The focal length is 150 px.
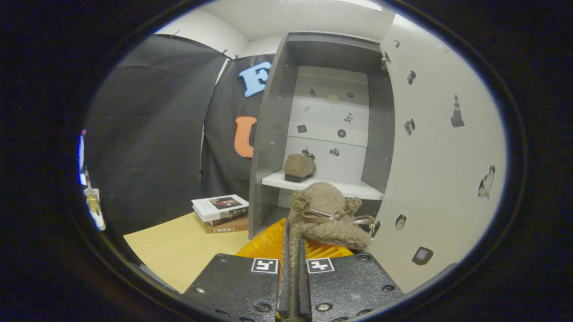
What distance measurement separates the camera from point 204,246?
382 mm

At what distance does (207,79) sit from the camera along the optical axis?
812mm

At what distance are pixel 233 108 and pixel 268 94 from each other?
0.714m

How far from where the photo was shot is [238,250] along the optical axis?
0.417 metres

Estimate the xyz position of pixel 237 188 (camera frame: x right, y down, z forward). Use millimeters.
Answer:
(-367, 170, 929)

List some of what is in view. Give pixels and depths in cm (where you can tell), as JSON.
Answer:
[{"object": "cabinet shelf", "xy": [353, 190], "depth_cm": 39.4}, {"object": "open shoe cabinet", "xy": [278, 134], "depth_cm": 49.1}, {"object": "fuzzy shoe", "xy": [324, 219]}]

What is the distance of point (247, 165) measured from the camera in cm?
89.5

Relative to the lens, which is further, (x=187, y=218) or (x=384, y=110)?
(x=187, y=218)

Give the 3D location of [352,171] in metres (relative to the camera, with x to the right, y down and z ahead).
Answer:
(0.262, 0.025, 0.590)

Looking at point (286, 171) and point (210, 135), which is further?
point (210, 135)

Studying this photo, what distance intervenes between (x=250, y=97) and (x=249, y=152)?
44.3 centimetres

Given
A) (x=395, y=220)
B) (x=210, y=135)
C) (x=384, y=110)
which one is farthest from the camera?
(x=210, y=135)

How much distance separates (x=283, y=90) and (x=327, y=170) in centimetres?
40.7

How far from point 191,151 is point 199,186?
12.61 inches

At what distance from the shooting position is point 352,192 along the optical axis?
369 mm

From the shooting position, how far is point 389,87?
33.1cm

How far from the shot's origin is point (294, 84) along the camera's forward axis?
1.879 feet

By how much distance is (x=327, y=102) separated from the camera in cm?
58.7
